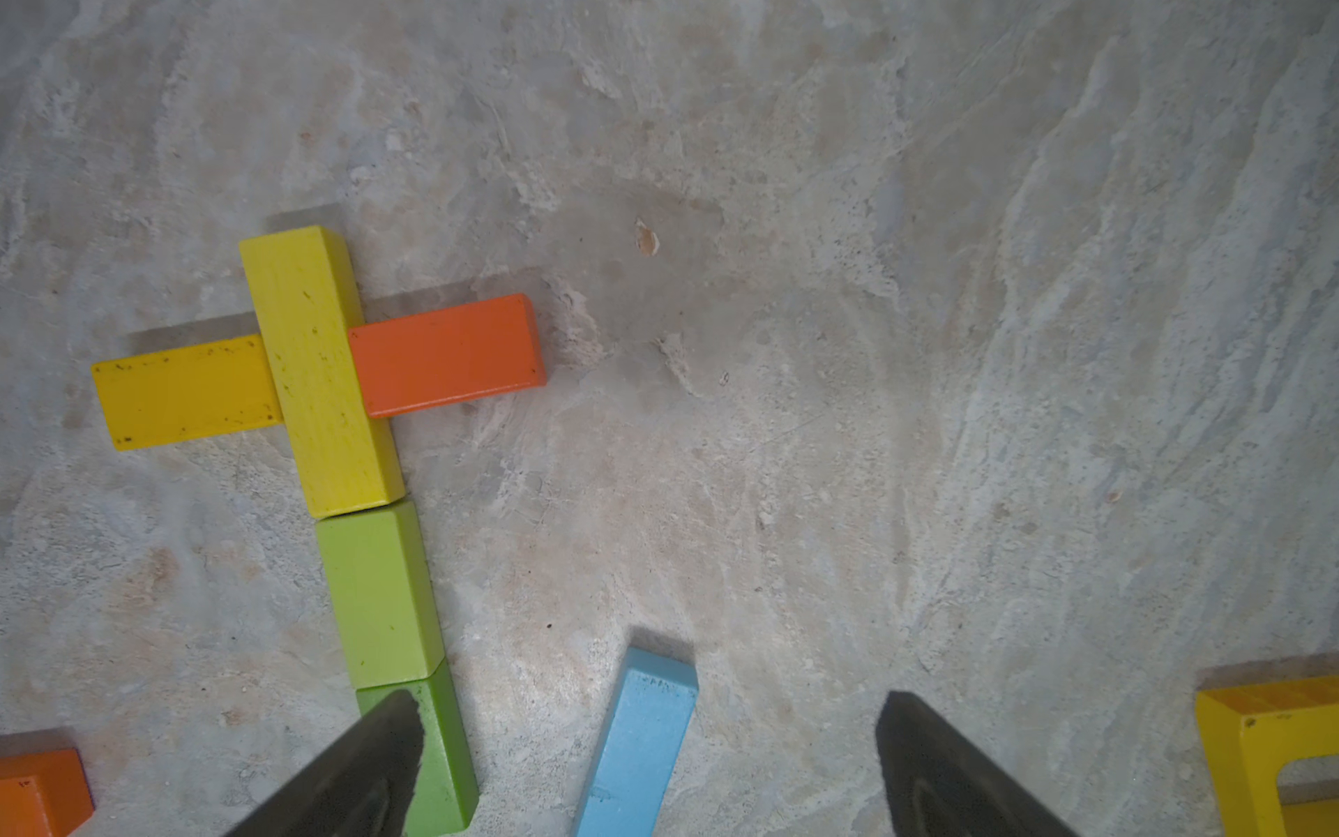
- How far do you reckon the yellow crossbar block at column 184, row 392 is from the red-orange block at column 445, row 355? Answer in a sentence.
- In the real scene, the yellow crossbar block at column 184, row 392 and the red-orange block at column 445, row 355 are separated by 0.092 meters, point to point.
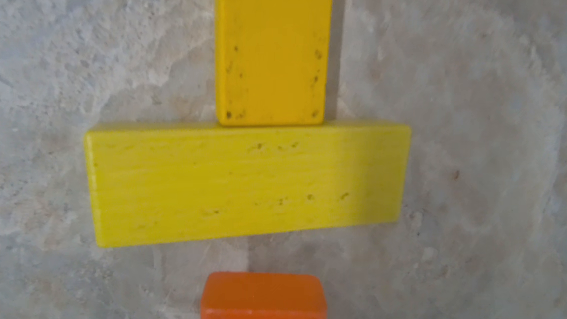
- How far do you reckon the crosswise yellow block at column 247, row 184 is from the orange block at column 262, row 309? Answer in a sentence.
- In the real scene, the crosswise yellow block at column 247, row 184 and the orange block at column 262, row 309 are separated by 0.031 meters, point to point.
